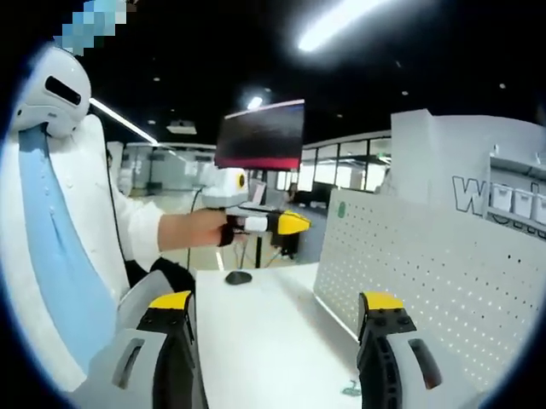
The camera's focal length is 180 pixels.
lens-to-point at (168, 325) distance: 0.2ft
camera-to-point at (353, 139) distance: 12.8ft
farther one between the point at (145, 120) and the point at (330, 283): The point at (145, 120)
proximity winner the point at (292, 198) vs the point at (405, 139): The point at (405, 139)
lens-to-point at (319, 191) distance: 9.9ft
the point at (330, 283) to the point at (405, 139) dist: 9.1ft
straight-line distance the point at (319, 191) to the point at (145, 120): 14.8ft
